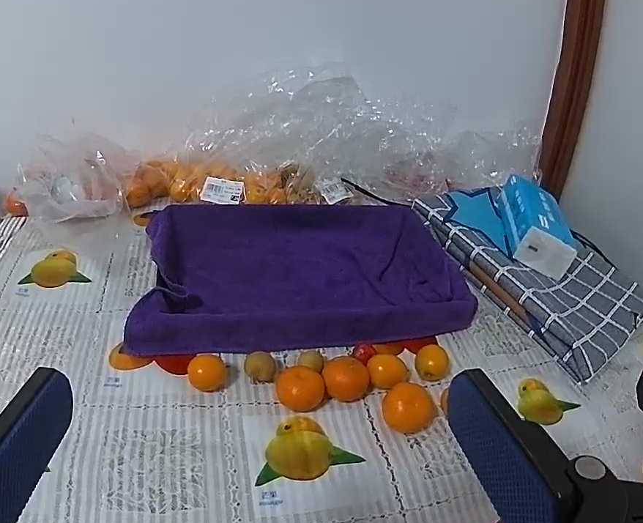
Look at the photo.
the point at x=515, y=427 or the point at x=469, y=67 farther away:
point at x=469, y=67
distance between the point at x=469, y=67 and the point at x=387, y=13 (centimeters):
18.0
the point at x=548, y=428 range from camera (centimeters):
37.1
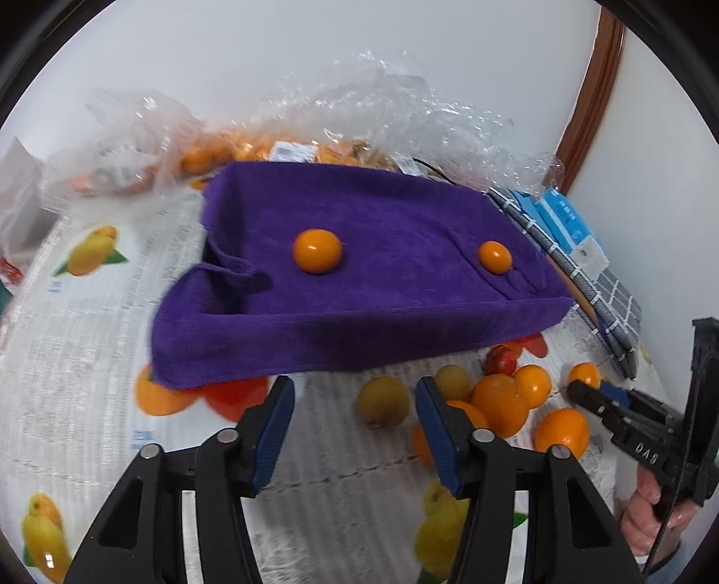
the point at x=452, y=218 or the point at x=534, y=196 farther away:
point at x=534, y=196
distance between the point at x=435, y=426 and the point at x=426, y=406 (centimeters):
1.2
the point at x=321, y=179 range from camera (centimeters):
26.5
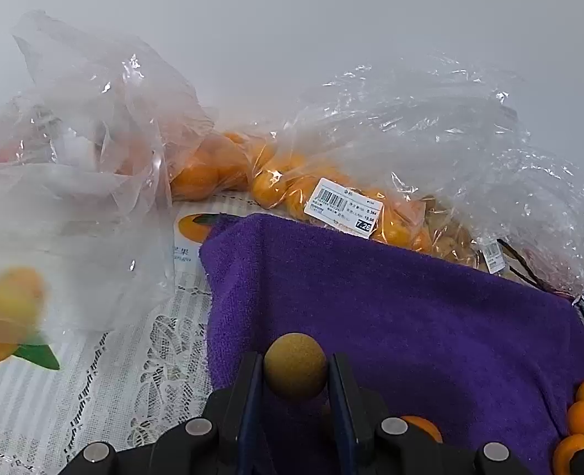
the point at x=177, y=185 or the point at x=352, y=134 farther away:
point at x=352, y=134
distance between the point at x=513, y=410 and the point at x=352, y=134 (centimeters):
26.9
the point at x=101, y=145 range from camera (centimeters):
16.4
